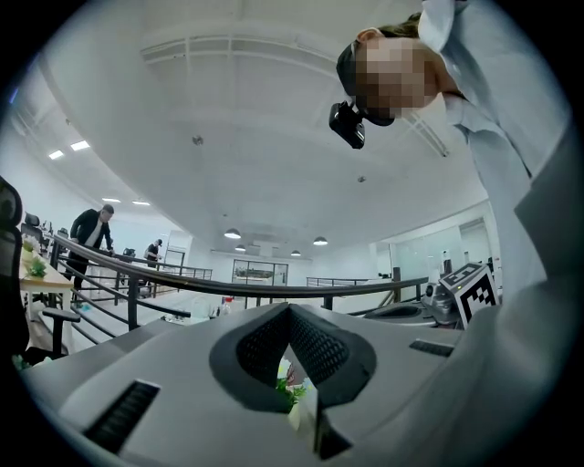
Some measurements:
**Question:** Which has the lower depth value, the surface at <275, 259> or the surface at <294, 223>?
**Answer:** surface at <294, 223>

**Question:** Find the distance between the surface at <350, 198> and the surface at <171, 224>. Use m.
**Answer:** 6.62

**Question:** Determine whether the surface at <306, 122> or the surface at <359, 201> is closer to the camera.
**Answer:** surface at <306, 122>

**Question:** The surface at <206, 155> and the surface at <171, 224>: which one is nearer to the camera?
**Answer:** surface at <206, 155>

